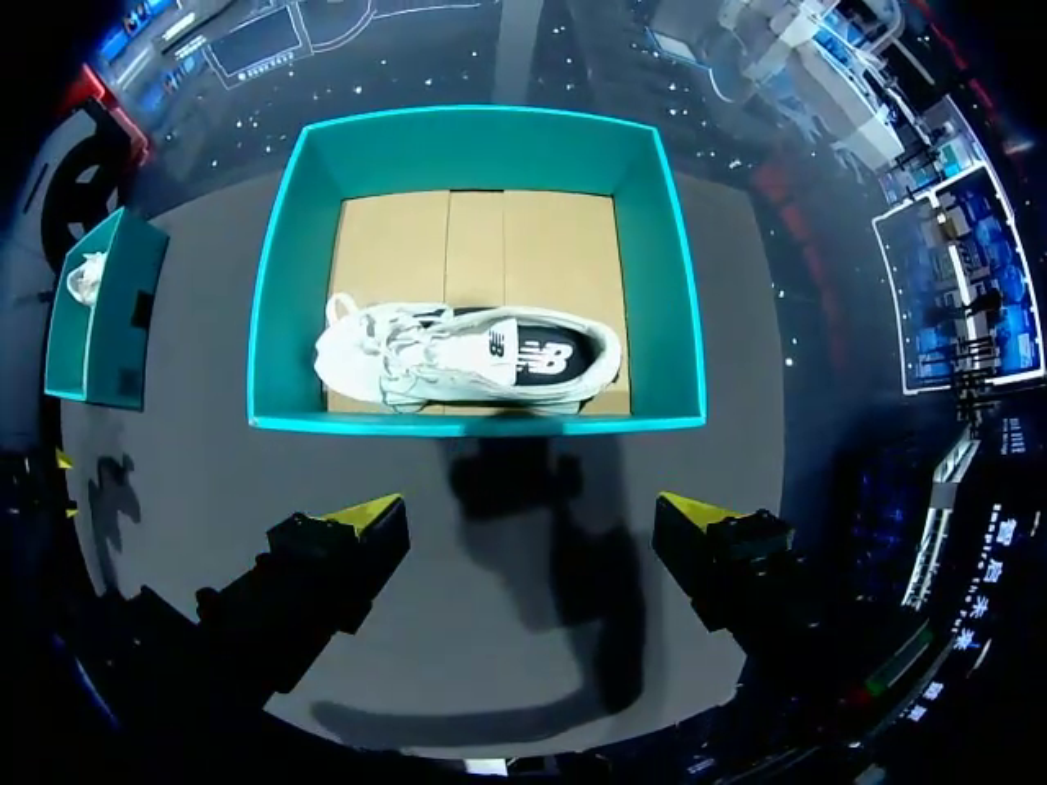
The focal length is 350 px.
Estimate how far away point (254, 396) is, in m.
0.208
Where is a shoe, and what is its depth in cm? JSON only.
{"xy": [401, 355], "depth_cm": 26.9}
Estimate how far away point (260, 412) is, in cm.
21.6
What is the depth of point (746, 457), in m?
0.413
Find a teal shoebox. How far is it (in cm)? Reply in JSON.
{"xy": [437, 148], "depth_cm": 30.3}
